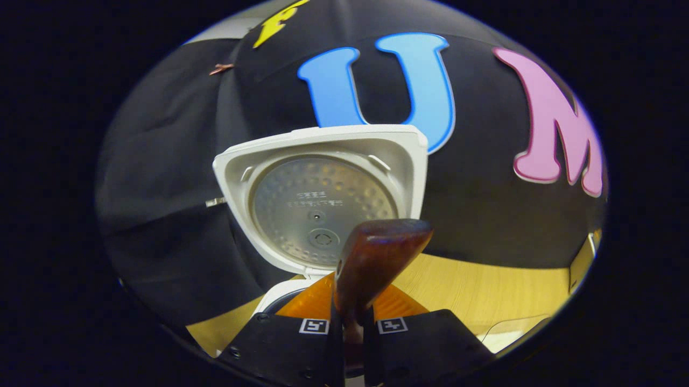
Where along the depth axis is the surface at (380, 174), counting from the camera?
16.0 cm
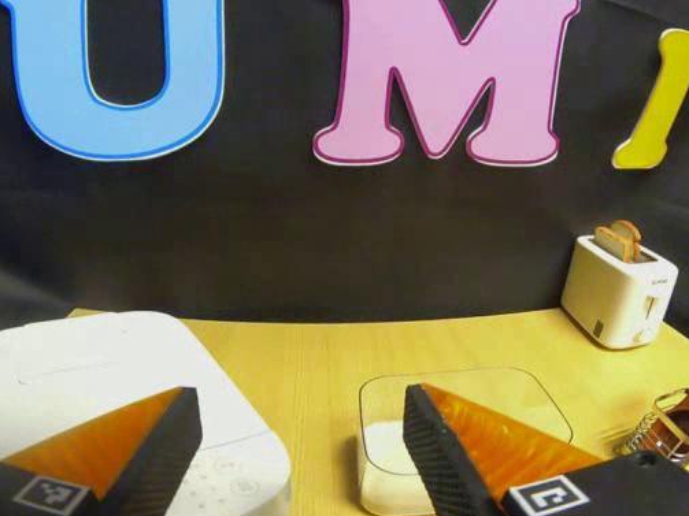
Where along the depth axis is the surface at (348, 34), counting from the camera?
46.2 cm
